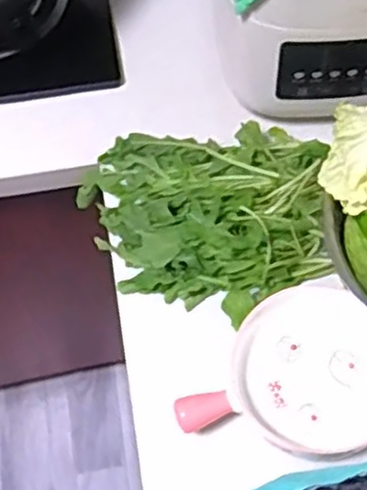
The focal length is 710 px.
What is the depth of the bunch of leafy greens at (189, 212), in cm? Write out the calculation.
Opposite edges: (76, 205), (321, 205)
Real span ≈ 24.7 cm
Span in pixels = 321 − 76 = 245 px
Distance = focal length × real span / span in pixels = 710 × 24.7 / 245 = 71.6 cm
